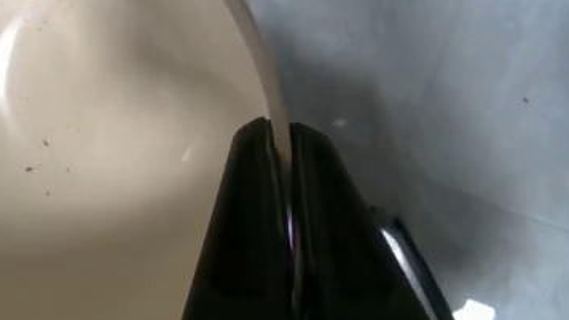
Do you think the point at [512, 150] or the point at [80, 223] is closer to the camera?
The point at [80, 223] sits closer.

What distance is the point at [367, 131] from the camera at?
About 26.5 inches.

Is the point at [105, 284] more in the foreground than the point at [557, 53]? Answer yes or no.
yes

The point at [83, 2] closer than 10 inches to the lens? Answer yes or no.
yes

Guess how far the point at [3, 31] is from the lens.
Maybe 6.6 inches.

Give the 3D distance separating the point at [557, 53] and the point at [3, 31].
It's about 24.1 inches.

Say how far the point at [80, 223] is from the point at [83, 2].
Roughly 2.9 inches in a straight line.

